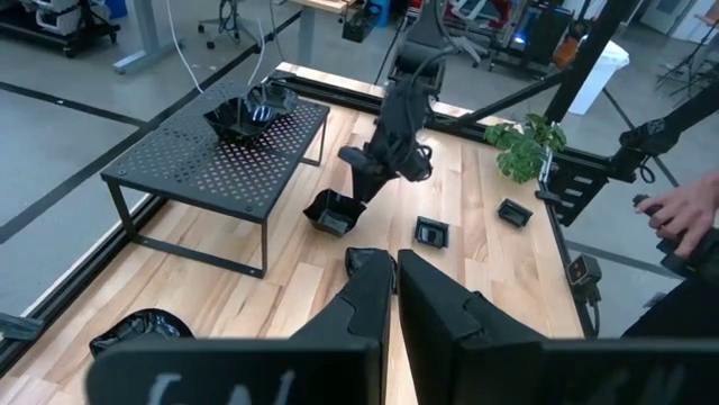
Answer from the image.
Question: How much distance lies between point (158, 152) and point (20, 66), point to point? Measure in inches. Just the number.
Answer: 107.8

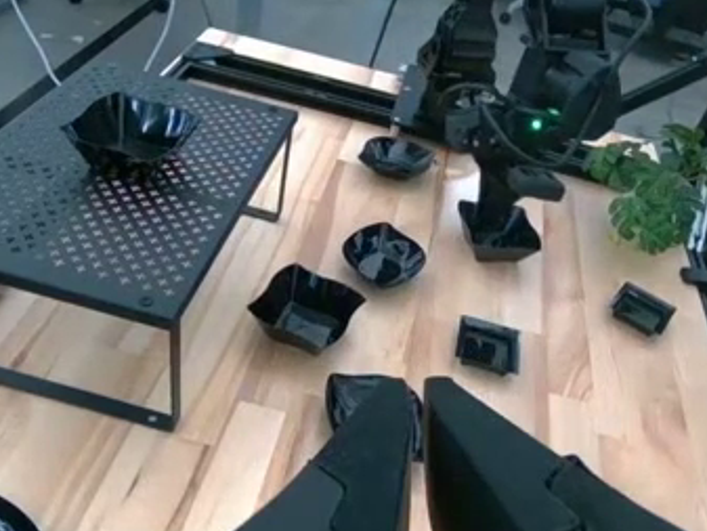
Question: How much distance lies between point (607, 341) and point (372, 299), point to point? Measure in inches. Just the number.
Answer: 10.0

